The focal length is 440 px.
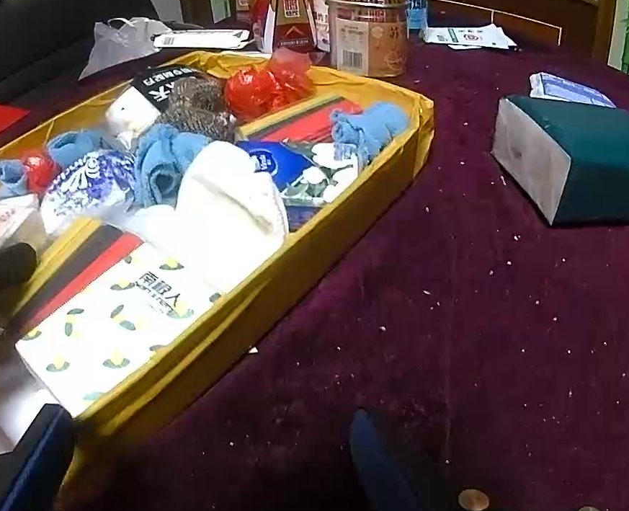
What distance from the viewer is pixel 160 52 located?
49.6 cm

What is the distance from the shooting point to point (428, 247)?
0.761 feet

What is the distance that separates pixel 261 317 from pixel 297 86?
198mm

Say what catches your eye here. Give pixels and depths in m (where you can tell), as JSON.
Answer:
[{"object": "tray", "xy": [395, 144], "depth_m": 0.228}, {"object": "teal box", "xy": [589, 166]}]

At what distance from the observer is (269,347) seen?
181 mm

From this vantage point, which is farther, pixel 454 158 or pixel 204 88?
pixel 454 158

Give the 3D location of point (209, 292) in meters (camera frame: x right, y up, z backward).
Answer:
(-0.040, -0.014, -0.163)

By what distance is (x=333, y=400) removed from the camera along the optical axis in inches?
6.46

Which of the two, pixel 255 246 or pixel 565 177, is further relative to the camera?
pixel 565 177

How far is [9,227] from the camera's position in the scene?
0.171 m

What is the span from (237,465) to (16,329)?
0.363ft

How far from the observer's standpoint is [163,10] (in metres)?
1.622

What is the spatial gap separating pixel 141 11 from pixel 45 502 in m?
1.634

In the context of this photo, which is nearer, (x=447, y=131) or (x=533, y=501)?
(x=533, y=501)

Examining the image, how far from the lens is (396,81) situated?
0.417 m

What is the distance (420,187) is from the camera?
27.4 cm

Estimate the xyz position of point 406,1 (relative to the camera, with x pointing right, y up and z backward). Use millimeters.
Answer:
(103, 248, -381)

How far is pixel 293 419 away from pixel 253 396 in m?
0.018
